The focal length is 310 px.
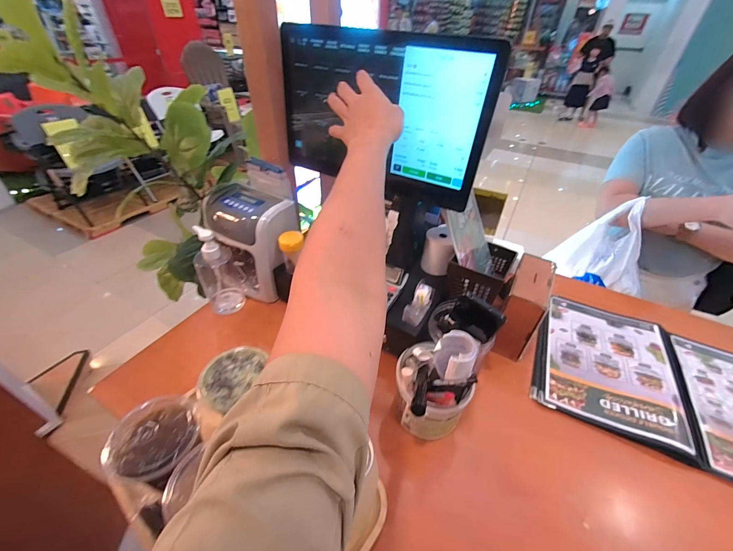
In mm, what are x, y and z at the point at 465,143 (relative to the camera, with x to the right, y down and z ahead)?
(150, -201, 474)

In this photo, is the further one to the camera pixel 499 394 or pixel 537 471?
pixel 499 394

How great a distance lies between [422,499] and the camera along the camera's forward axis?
434mm

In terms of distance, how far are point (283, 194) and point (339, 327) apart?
0.54 meters

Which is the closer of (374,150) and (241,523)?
(241,523)

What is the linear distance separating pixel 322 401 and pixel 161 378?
1.778ft

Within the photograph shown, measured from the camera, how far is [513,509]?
433 millimetres

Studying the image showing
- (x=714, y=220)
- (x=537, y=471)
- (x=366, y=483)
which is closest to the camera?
(x=366, y=483)

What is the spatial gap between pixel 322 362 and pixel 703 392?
2.613ft

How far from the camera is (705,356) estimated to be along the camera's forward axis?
0.66 metres

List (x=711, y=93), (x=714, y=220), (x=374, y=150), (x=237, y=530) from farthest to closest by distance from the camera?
(x=711, y=93) → (x=714, y=220) → (x=374, y=150) → (x=237, y=530)

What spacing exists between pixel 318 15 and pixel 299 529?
83.7 cm

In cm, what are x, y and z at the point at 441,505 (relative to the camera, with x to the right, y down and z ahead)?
(10.4, 31.8, 43.0)

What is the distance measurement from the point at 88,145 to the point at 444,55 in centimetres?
81.1

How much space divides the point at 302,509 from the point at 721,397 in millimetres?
831

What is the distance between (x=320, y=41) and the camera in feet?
1.66

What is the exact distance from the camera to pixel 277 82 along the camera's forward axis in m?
0.57

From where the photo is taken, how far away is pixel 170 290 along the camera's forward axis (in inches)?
38.51

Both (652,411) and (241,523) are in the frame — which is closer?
(241,523)

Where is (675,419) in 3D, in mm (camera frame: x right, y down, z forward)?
(523, 244, 528)

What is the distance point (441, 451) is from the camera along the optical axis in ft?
1.61

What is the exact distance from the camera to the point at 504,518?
0.42 meters

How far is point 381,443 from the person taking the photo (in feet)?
1.60
